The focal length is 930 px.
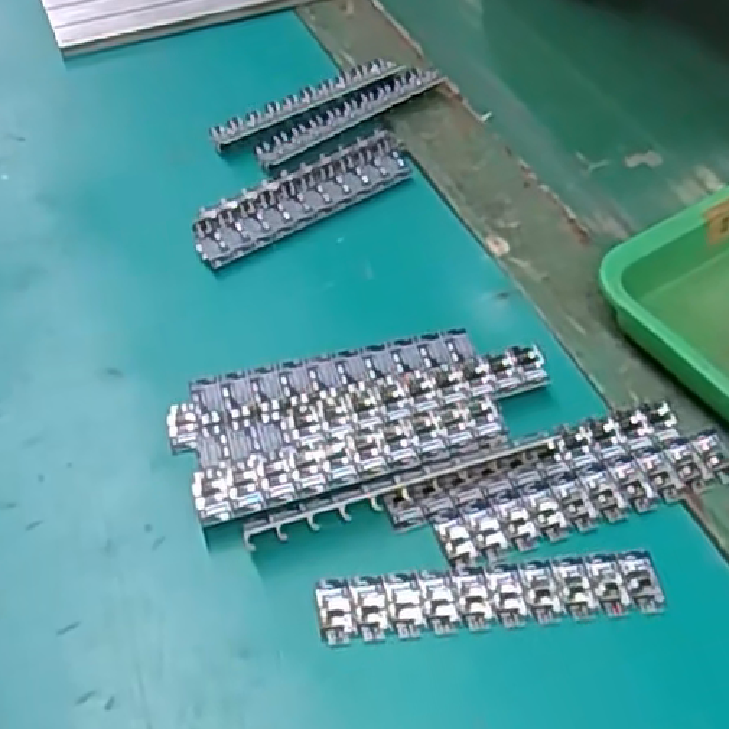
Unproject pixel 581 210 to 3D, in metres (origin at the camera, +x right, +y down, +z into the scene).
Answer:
(0.100, -0.073, 0.434)

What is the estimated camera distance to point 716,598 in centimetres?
32.1

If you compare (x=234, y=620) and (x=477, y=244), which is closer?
(x=234, y=620)

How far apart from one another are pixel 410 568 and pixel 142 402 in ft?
0.38

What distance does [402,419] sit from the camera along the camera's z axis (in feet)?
1.12

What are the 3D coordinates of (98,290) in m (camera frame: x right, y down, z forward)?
(-0.113, -0.032, 0.387)

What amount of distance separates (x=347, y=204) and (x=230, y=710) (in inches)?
8.68

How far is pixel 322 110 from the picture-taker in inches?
17.94

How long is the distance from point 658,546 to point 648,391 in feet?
0.20

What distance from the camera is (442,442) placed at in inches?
13.32

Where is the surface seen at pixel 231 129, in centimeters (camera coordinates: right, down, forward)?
(-6.6, -11.7, 44.6)

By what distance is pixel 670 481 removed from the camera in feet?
1.12

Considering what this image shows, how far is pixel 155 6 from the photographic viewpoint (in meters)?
0.51

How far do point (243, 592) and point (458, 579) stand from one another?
69 millimetres

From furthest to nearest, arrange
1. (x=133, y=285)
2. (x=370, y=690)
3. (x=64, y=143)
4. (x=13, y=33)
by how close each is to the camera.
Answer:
1. (x=13, y=33)
2. (x=64, y=143)
3. (x=133, y=285)
4. (x=370, y=690)

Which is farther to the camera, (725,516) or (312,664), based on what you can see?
(725,516)

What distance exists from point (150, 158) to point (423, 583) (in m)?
0.24

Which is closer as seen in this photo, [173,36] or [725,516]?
[725,516]

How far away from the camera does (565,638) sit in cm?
30.9

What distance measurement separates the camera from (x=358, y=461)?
1.090 ft

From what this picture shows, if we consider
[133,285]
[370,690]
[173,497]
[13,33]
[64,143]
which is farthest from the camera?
[13,33]

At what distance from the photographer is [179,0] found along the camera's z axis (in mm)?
514

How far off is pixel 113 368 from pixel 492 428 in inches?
5.71
